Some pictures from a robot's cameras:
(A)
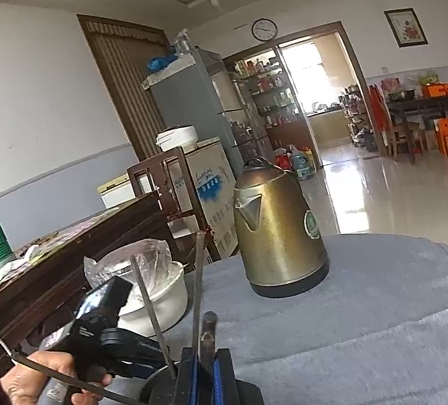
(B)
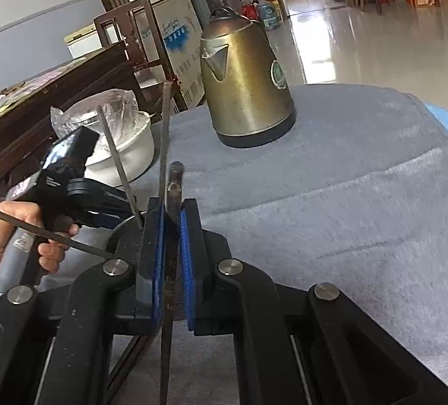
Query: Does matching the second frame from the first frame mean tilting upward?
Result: no
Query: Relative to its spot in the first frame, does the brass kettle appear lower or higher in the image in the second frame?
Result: higher
